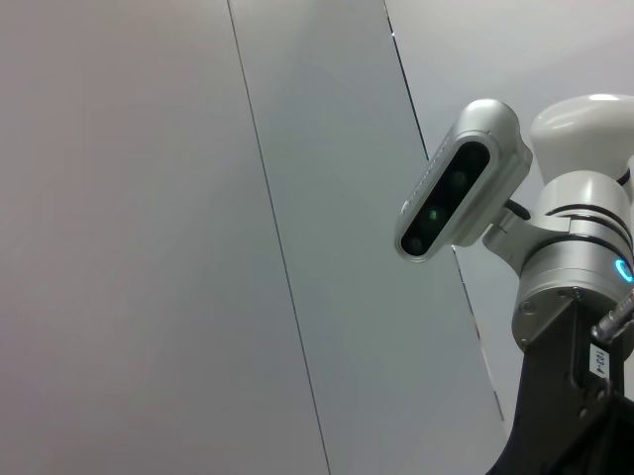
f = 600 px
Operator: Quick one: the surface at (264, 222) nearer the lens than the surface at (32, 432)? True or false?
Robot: false
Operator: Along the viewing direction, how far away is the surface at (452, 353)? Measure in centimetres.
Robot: 85.3 cm
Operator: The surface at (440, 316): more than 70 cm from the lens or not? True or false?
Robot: true
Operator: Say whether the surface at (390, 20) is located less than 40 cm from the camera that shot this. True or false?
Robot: false
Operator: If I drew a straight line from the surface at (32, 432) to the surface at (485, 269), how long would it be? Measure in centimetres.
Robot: 70.0 cm
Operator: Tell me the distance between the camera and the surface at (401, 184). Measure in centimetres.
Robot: 89.6 cm
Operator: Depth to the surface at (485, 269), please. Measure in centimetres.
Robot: 93.2 cm
